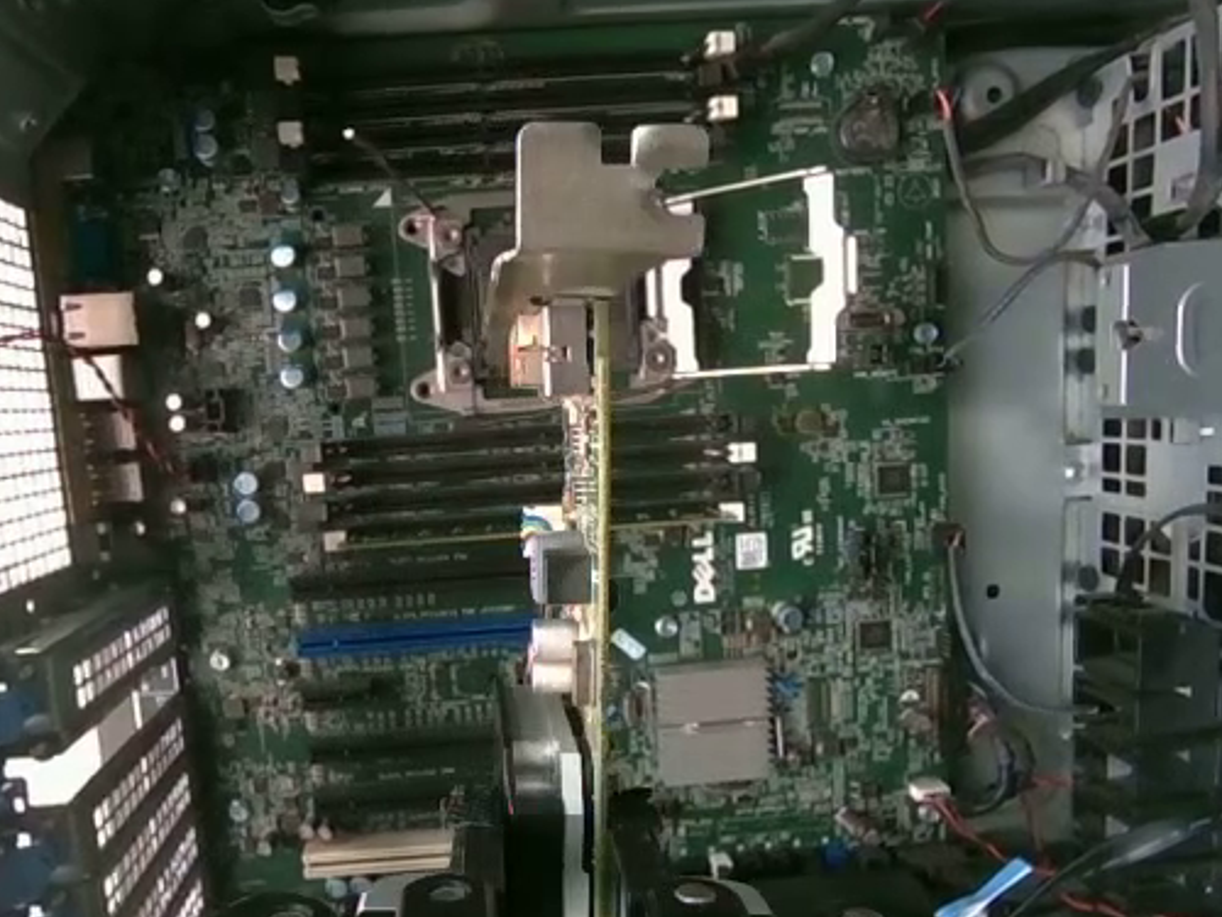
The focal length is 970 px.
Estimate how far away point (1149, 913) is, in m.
0.302
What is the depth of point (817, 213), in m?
0.293
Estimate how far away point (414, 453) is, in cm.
34.4
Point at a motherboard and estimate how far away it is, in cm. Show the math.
Position in the image: (360, 448)
Edges: (171, 477), (945, 438)
Size in the image = √((945 - 171)² + (477 - 438)²) = 775 px
Actual size ≈ 28.0 cm
Depth = focal length × actual size / size in the image = 970 × 28.0 / 775 = 35.0 cm
